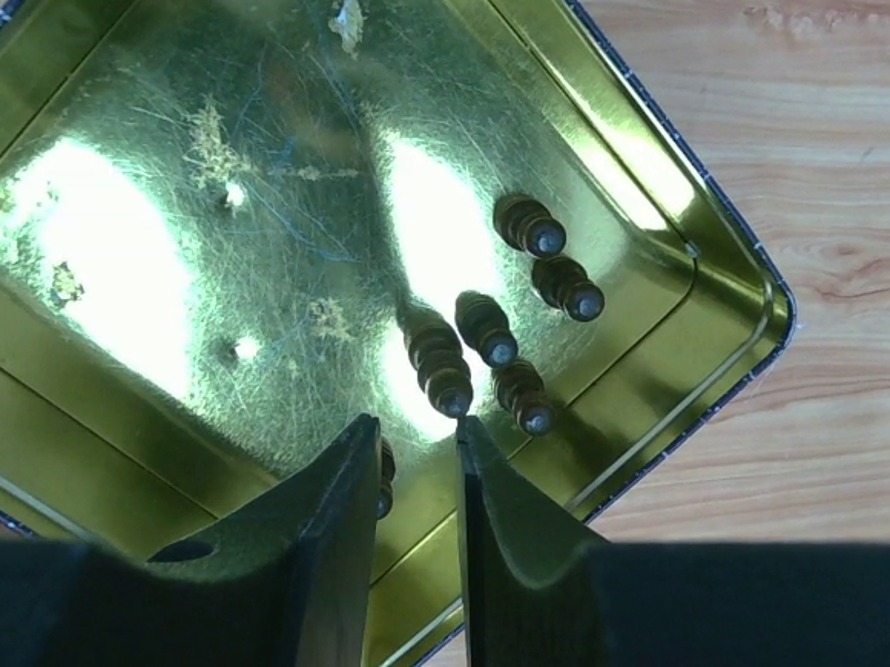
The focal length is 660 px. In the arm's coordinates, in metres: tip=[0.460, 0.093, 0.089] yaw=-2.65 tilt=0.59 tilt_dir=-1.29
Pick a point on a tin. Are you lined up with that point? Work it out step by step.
Tin: pixel (137, 256)
Going straight down, the gripper lands at: (398, 352)
Gap right in the picture ≈ -0.072 m
Gap up in the picture ≈ 0.032 m
Picture right, in the arm's axes = (cos(yaw), sin(yaw)) = (cos(-2.65), sin(-2.65)) = (-0.882, -0.472)
Picture up, in the arm's axes = (-sin(yaw), cos(yaw)) = (0.472, -0.882)
Move = gap right * picture right + gap up * picture up = -0.072 * (-0.882, -0.472) + 0.032 * (0.472, -0.882) = (0.079, 0.006) m
Target = tip + move = (0.460, 0.093) + (0.079, 0.006) = (0.539, 0.099) m
Distance to move = sqrt(0.079^2 + 0.006^2) = 0.079 m
Lined up (within 0.02 m)? 0.079 >= 0.02, so no
